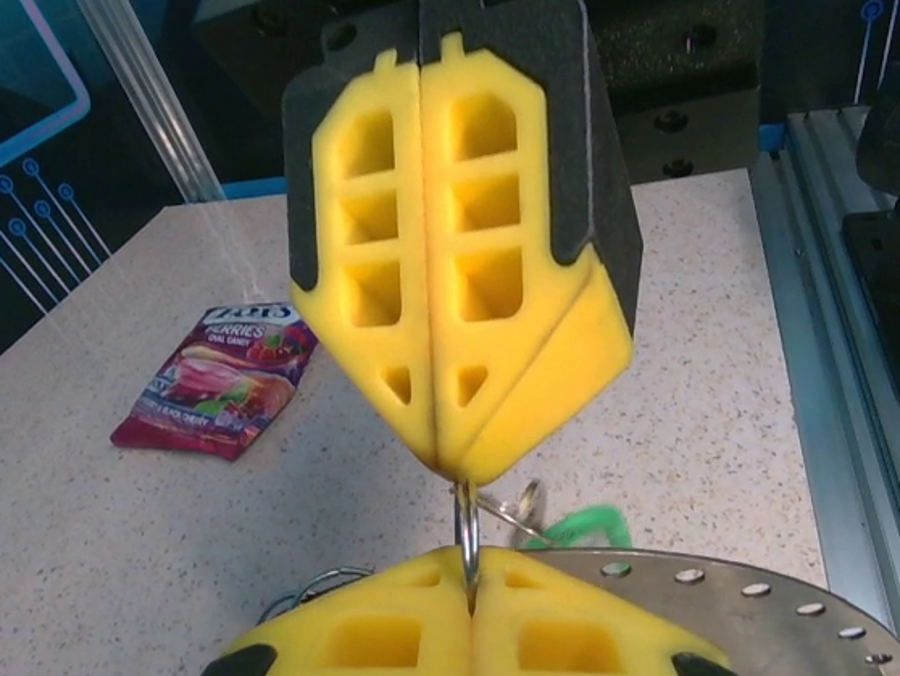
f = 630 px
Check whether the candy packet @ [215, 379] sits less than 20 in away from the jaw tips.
yes
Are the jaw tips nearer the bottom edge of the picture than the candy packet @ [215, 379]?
yes
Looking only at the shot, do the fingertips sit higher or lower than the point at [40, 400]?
lower
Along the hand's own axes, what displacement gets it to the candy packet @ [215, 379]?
left: 7.5 in, down: 6.1 in and forward: 13.1 in
